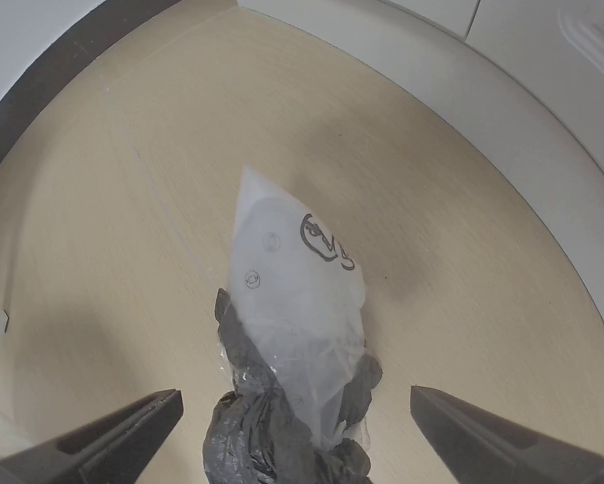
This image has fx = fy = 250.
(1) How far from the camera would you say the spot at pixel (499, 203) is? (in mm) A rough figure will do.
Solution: 186 millimeters
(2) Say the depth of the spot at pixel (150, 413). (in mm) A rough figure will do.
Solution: 60 millimeters
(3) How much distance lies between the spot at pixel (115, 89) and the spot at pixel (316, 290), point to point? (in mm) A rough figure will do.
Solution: 449 millimeters
